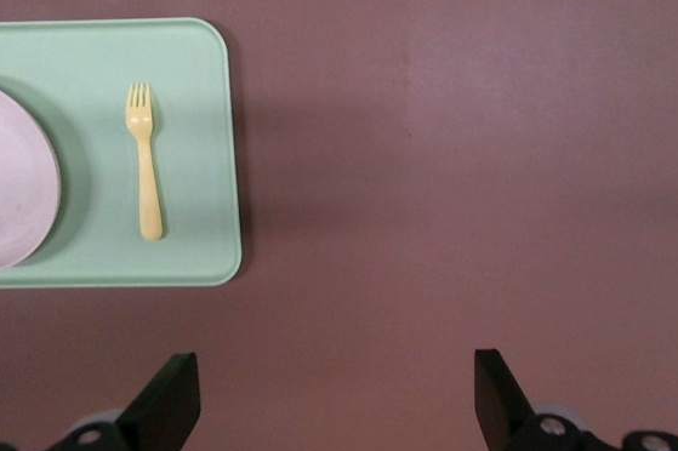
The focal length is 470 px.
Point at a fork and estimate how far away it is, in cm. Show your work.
Location: (140, 102)
Endpoints: (135, 82), (150, 241)
Apparent size = sqrt((150 - 135)**2 + (241 - 82)**2) = 160 px
Actual size ~ 15.9 cm
Depth = focal length * actual size / apparent size = 470 * 15.9 / 160 = 46.7 cm
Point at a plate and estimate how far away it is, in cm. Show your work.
Location: (18, 178)
Endpoints: (18, 104), (18, 262)
Apparent size = 262 - 104 = 158 px
Actual size ~ 16.0 cm
Depth = focal length * actual size / apparent size = 470 * 16.0 / 158 = 47.6 cm
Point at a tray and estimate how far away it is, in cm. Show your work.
Location: (69, 72)
Endpoints: (106, 21), (109, 286)
Apparent size = sqrt((109 - 106)**2 + (286 - 21)**2) = 265 px
Actual size ~ 26.9 cm
Depth = focal length * actual size / apparent size = 470 * 26.9 / 265 = 47.7 cm
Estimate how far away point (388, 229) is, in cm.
48.0
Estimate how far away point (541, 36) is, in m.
0.440
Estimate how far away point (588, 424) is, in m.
0.518
